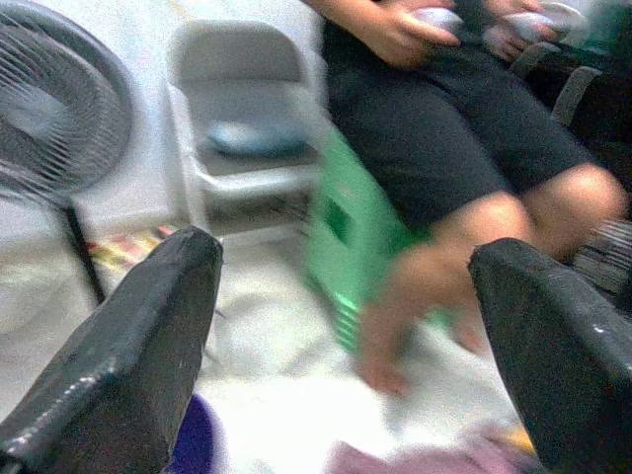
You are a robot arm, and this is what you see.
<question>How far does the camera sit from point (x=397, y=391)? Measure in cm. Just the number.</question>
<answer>93</answer>
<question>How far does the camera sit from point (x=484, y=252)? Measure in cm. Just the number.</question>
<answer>10</answer>
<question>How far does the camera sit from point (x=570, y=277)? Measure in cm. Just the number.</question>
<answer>7</answer>
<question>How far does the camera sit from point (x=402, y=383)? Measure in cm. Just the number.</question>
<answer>95</answer>
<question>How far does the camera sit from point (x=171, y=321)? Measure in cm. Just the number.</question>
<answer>7</answer>
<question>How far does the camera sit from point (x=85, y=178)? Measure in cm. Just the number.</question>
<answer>61</answer>
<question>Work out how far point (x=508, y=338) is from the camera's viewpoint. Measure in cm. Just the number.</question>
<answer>8</answer>
